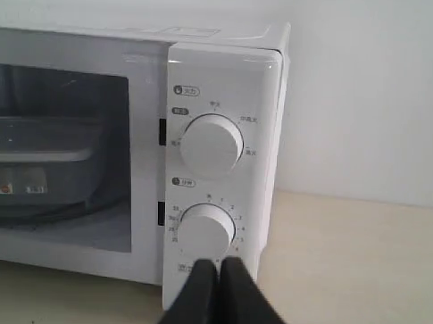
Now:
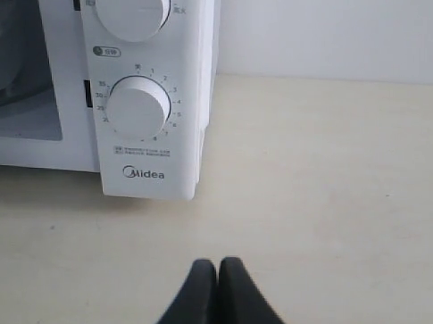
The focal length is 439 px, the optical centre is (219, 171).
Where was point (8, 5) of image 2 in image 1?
[98, 129]
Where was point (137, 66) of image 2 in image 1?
[209, 195]
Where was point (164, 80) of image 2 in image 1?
[231, 209]
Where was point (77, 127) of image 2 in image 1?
[146, 242]
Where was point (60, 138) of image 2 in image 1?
[129, 251]
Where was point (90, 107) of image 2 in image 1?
[161, 226]
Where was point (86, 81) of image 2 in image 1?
[160, 202]
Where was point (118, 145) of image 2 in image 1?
[182, 263]
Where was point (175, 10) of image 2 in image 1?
[247, 152]
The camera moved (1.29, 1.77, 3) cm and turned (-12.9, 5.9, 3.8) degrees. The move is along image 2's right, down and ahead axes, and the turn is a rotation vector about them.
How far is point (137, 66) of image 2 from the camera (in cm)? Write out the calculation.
Match in image 1: (209, 195)
Lens distortion: small
Without the rotation = (209, 195) rotated by (12.9, -5.9, -3.8) degrees = (161, 97)
Disparity in y = 97 - 66 = 31 px
Pixels from centre = 97 - 171 = -74 px
Depth = (focal length * move down - pixels from centre * move ahead) / disparity = (439 * 1.77 - (-74) * 3) / 31 = (777.03 - (-222)) / 31 = 999.03 / 31 = 32.2 cm
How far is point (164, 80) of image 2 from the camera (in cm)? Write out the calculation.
Match in image 1: (231, 209)
Lens distortion: small
Without the rotation = (231, 209) rotated by (12.9, -5.9, -3.8) degrees = (185, 110)
Disparity in y = 110 - 80 = 30 px
Pixels from centre = 110 - 171 = -61 px
Depth = (focal length * move down - pixels from centre * move ahead) / disparity = (439 * 1.77 - (-61) * 3) / 30 = (777.03 - (-183)) / 30 = 960.03 / 30 = 32.0 cm
